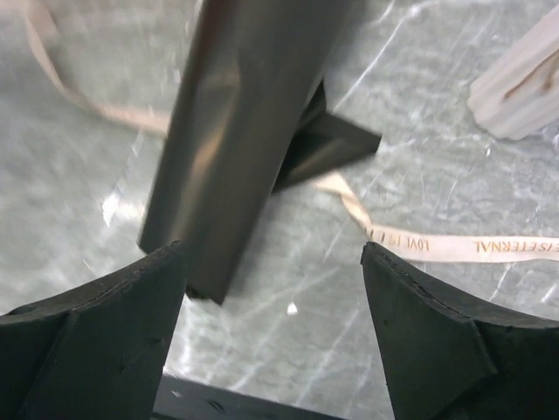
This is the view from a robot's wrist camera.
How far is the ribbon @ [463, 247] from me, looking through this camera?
328 mm.
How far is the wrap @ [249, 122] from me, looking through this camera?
254 mm.
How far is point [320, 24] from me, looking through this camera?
279 mm.
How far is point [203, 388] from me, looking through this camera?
268 mm.
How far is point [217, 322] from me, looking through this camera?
280 mm.
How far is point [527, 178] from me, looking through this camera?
360 mm.
